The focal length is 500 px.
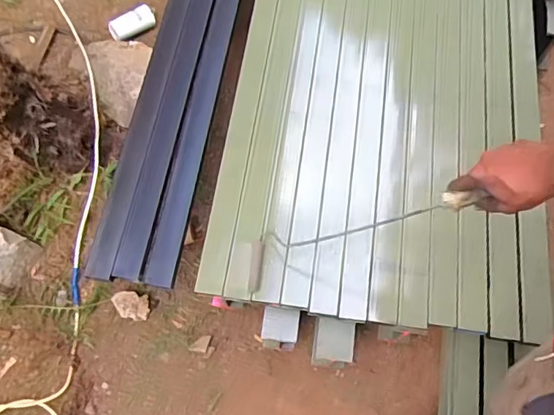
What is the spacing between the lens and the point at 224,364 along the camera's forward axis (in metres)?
1.233

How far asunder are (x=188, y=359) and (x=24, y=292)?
1.491ft

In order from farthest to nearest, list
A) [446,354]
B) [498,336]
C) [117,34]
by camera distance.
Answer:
[117,34] → [446,354] → [498,336]

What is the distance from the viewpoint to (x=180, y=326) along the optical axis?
50.61 inches

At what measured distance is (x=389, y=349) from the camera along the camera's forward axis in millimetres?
1239

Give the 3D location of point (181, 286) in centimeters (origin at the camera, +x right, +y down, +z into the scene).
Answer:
(-25.0, 20.6, 131.9)

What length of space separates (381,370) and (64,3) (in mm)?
1480

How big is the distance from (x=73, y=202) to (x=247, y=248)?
0.580 metres

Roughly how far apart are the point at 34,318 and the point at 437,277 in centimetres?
98.3

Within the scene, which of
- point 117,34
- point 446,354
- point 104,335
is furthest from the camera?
point 117,34

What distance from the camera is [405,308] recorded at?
3.302 feet

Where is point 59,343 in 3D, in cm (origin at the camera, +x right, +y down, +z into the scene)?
(-54.3, 34.1, 125.9)

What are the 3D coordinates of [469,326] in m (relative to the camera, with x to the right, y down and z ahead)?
(0.384, 0.237, 0.995)

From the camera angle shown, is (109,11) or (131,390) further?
(109,11)

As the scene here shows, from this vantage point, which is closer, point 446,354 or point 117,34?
point 446,354

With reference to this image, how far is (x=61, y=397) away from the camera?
1.210m

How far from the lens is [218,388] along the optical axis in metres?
1.209

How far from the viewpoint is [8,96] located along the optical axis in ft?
3.480

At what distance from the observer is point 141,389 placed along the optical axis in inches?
48.08

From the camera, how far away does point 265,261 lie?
1.053 m

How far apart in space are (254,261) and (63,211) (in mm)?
597

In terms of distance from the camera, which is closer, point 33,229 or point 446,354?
point 446,354

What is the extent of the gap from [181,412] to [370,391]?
0.458 m
